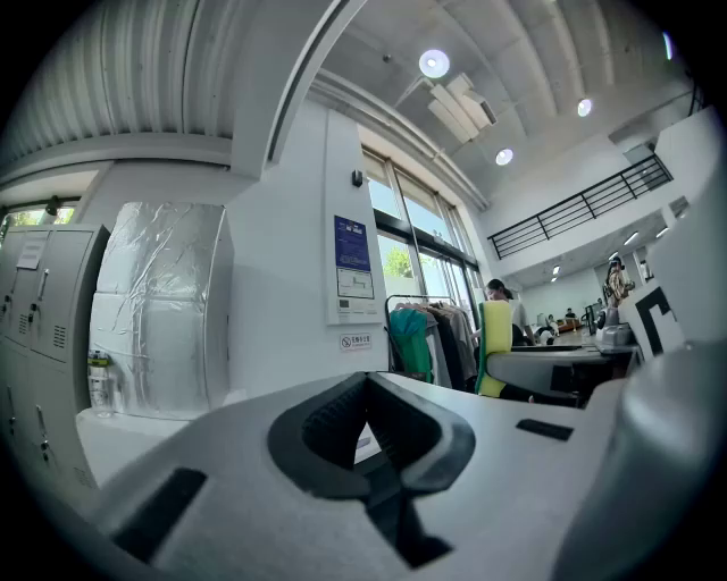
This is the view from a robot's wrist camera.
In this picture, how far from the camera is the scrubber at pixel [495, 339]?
Somewhere near 12.7 centimeters.
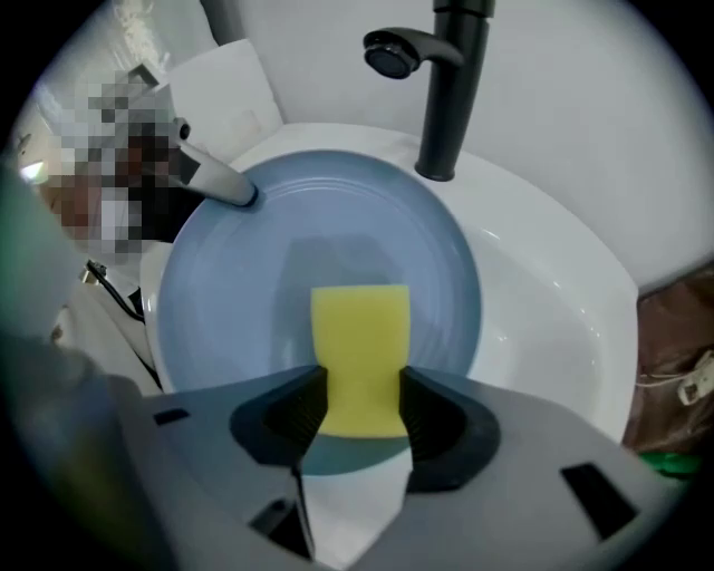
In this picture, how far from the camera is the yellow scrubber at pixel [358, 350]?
Somewhere near 9.8 centimeters.
